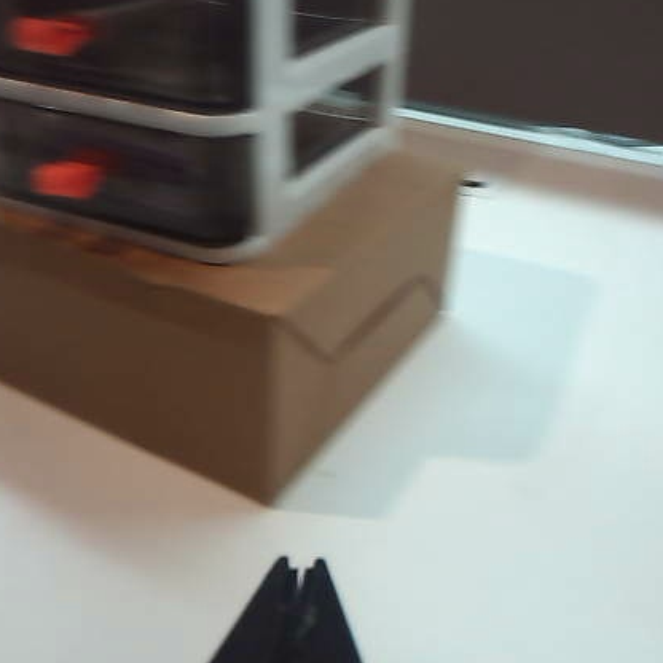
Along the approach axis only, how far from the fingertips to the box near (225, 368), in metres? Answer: 0.151 meters.
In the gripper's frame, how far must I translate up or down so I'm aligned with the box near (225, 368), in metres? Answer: Down: 0.076 meters.
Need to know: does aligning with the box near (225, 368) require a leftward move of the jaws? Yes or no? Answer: Yes.
